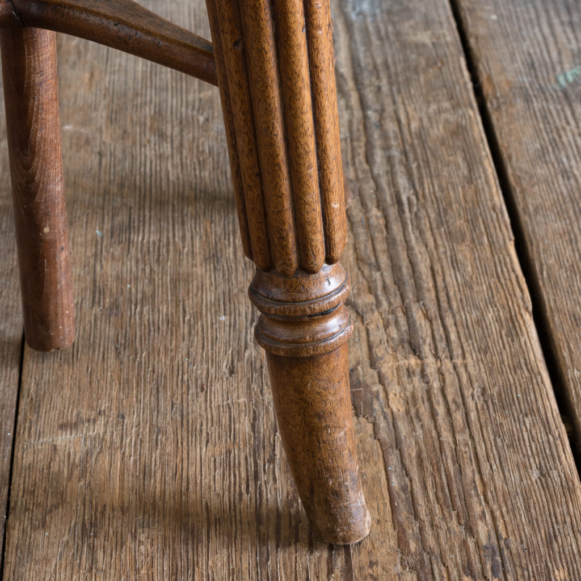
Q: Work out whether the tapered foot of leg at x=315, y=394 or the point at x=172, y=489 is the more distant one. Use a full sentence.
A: Of the tapered foot of leg at x=315, y=394 and the point at x=172, y=489, the more remote from the camera is the point at x=172, y=489.
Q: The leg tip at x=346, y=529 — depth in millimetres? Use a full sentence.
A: Seen from the camera, the leg tip at x=346, y=529 lies at a depth of 543 millimeters.
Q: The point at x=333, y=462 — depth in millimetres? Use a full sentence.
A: From the viewpoint of this photo, the point at x=333, y=462 is 520 millimeters away.
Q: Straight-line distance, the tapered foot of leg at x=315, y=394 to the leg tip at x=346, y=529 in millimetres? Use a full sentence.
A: The 3D distance between the tapered foot of leg at x=315, y=394 and the leg tip at x=346, y=529 comes to 81 millimeters.
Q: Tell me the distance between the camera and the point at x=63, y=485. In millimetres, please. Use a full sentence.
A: The point at x=63, y=485 appears at a camera distance of 582 millimeters.
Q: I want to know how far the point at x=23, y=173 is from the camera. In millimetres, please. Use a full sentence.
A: From the viewpoint of this photo, the point at x=23, y=173 is 604 millimeters away.
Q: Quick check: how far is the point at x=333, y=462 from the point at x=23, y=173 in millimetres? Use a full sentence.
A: From the point at x=333, y=462 to the point at x=23, y=173 it is 230 millimeters.
